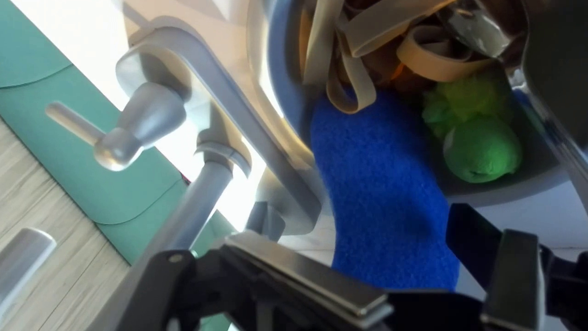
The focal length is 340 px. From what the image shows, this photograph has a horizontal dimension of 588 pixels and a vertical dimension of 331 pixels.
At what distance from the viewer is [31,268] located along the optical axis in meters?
0.176

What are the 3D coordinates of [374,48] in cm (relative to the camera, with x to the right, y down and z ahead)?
(3.8, -5.7, 16.1)

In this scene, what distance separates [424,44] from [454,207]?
7.6cm

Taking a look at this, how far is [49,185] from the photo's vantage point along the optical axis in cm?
139.0

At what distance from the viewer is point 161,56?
164 mm

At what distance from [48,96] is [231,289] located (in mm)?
1297

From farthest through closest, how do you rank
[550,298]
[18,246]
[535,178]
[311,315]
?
[18,246]
[535,178]
[550,298]
[311,315]

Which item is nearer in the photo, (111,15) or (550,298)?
(550,298)

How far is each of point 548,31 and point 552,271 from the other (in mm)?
93

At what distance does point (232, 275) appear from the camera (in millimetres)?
107

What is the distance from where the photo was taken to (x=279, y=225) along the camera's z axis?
0.224 m

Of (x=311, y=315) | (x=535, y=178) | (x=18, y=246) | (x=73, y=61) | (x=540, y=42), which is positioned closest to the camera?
(x=311, y=315)

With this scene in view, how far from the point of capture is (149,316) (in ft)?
0.288

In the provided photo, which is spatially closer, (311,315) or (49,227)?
(311,315)

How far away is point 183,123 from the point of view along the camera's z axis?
0.192 m

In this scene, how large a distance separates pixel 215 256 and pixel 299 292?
4.0cm

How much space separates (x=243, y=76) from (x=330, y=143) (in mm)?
57

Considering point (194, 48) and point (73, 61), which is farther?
point (73, 61)

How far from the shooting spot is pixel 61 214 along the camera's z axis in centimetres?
146.3

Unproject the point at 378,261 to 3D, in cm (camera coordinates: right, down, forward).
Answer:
(3.8, 4.4, 15.6)

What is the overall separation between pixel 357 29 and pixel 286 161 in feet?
0.284

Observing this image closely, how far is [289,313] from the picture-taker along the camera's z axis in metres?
0.082

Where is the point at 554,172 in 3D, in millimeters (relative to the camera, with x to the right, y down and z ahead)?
(119, 2, 155)
